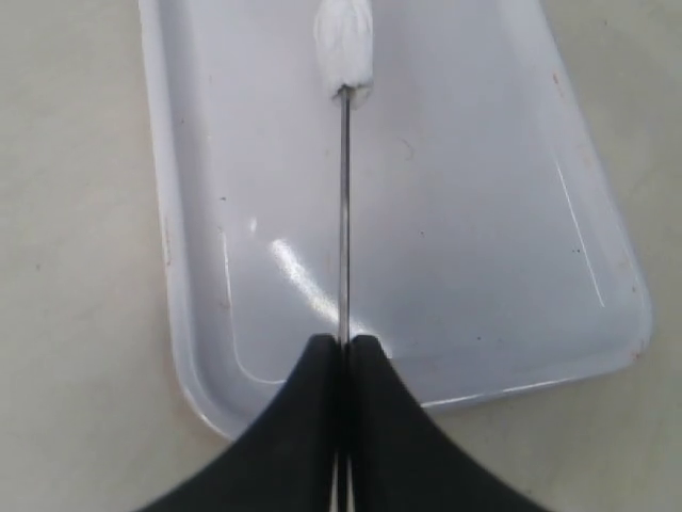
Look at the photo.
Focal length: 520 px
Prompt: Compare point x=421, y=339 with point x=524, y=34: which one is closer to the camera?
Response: Point x=421, y=339

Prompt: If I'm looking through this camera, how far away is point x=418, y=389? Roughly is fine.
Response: 18 cm

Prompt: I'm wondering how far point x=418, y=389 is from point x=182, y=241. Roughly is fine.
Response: 9 cm

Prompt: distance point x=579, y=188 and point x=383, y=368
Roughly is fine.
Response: 18 cm

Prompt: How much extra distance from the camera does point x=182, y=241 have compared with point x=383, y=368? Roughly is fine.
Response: 7 cm

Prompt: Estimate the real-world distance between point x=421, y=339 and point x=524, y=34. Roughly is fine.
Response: 17 cm

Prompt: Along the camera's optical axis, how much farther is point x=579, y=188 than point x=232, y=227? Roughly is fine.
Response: 6 cm

